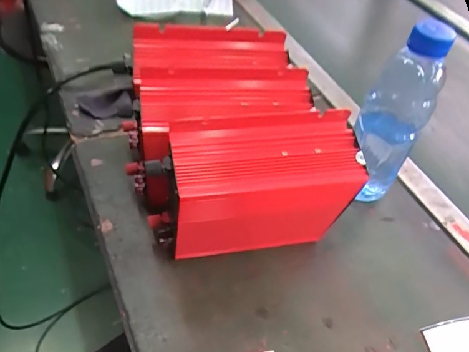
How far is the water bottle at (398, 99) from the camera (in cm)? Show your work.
Opposite edges: (451, 27), (354, 199)
Actual span ≈ 22.1 cm
Span in the image = √((451 - 354)² + (199 - 27)²) = 197 px
Focal length ≈ 410 px
Depth = focal length · actual span / span in the image = 410 · 22.1 / 197 = 46.0 cm
